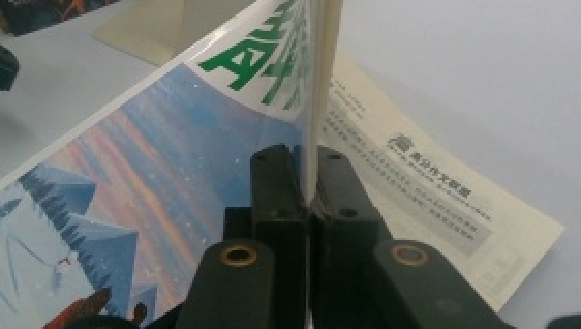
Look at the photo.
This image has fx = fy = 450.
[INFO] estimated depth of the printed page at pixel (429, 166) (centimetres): 24.2
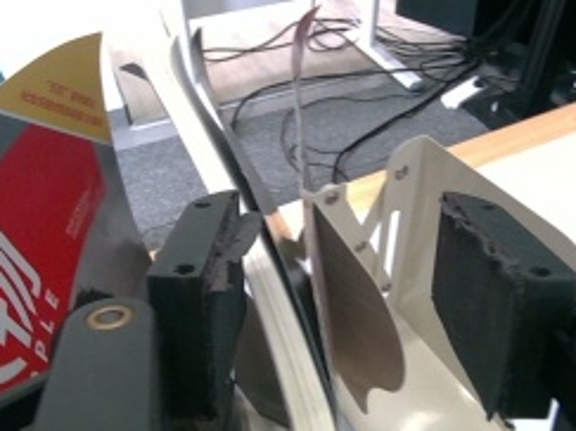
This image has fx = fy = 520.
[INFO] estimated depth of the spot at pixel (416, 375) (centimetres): 36.8
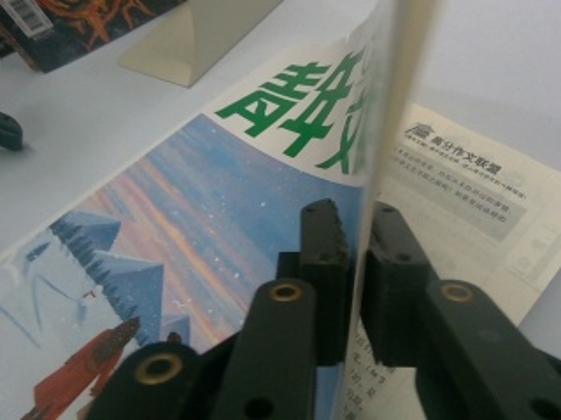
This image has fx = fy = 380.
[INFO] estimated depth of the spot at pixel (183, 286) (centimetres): 17.7
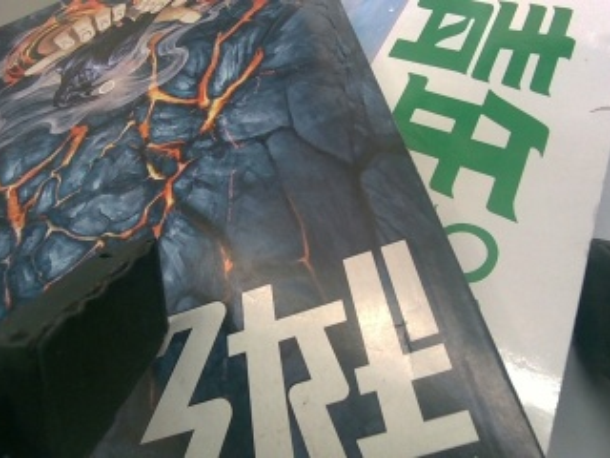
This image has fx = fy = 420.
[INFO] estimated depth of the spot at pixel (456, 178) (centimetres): 10.2
